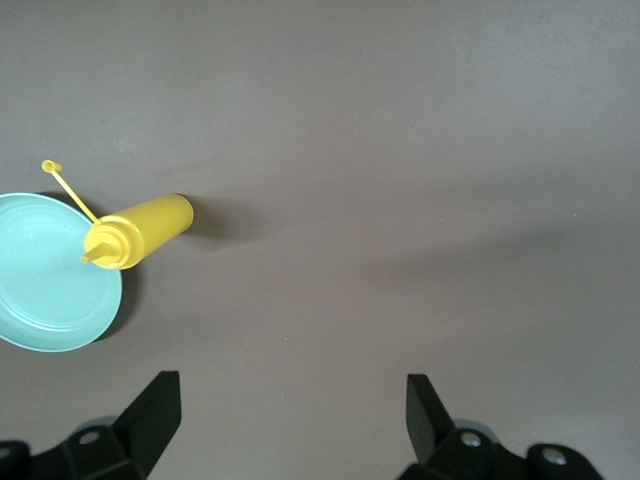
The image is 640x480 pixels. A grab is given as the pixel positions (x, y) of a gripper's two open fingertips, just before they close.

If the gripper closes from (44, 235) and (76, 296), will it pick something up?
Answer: No

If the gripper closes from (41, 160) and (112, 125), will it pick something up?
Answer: No

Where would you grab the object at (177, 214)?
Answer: [[99, 214], [130, 278]]

